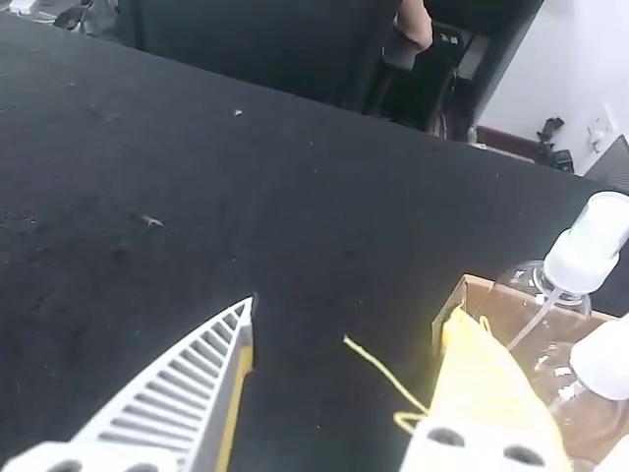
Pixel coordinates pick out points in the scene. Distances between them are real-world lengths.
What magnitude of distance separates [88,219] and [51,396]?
0.377ft

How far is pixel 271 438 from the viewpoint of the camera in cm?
22.5

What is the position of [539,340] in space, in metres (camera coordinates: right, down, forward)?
(0.106, 0.050, 0.203)

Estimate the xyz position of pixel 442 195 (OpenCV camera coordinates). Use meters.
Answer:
(0.115, -0.029, 0.369)

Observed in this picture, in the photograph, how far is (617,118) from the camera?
5.140 feet

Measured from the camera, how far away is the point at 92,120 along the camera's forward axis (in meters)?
0.36

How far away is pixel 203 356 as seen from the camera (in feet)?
0.33

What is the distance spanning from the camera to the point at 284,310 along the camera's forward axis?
273mm

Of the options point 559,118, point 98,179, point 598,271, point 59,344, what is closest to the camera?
point 598,271

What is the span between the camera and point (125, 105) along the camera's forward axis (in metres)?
0.38

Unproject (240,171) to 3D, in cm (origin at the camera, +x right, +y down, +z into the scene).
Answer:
(-4.9, -4.5, 34.5)

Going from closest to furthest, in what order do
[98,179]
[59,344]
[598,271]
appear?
[598,271] → [59,344] → [98,179]

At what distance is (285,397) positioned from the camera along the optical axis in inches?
9.42

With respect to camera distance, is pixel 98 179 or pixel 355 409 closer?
pixel 355 409

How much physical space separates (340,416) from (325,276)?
0.09 m

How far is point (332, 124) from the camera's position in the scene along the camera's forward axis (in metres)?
0.41

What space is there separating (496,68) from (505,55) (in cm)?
5.9

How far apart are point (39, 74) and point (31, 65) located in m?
0.02

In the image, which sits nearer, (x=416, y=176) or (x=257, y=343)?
(x=257, y=343)

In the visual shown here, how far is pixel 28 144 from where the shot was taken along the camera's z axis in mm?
327

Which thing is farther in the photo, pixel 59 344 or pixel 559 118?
pixel 559 118

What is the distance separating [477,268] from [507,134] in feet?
6.32

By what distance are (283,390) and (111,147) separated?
0.22 m
